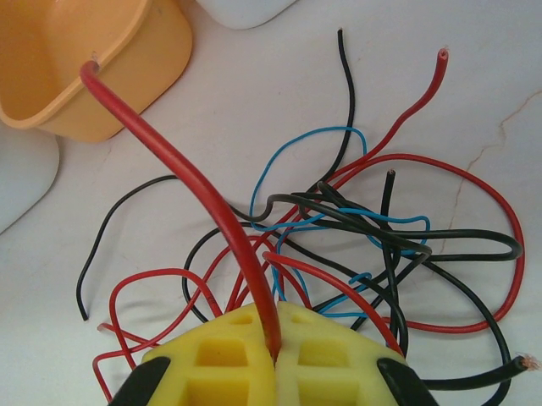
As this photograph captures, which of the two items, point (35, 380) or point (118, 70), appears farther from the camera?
point (35, 380)

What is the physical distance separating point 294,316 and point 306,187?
0.131 m

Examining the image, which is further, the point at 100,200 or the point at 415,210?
the point at 100,200

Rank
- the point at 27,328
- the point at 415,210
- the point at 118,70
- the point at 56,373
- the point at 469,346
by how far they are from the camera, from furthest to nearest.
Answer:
the point at 27,328
the point at 56,373
the point at 118,70
the point at 415,210
the point at 469,346

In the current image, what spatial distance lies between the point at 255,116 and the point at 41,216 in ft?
0.741

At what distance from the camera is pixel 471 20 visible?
0.622 ft

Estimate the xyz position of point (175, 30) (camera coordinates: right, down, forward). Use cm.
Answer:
(-6.9, -12.6, 24.2)

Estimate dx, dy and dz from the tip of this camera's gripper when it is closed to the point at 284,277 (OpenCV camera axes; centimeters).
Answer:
(0.8, 1.1, 10.3)

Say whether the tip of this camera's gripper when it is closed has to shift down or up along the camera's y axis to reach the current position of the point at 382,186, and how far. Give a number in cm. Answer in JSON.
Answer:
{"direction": "up", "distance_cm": 4.3}

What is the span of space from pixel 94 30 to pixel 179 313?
0.983ft

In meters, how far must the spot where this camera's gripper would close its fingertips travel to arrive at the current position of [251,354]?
0.029

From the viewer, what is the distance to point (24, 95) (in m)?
0.281

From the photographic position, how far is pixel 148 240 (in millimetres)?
248

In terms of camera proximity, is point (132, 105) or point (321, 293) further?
point (132, 105)

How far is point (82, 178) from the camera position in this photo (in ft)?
0.968

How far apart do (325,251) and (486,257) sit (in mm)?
79

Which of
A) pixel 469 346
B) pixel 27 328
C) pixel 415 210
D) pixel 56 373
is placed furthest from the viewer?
pixel 27 328

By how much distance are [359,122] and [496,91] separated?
72 millimetres

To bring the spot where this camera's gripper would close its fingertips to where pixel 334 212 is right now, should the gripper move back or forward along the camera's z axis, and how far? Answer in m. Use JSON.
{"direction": "forward", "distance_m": 0.051}

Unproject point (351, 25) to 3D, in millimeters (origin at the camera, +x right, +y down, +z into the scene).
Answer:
(55, -118, 221)

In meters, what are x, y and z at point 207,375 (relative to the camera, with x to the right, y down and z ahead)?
(-0.011, 0.031, 0.059)

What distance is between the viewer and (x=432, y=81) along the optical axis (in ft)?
0.612

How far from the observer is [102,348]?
24.3cm

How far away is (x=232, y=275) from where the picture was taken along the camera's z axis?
8.41 inches

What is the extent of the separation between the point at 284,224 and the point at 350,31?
0.138m

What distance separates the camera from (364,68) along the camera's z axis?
210 mm

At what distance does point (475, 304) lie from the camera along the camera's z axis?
15.8cm
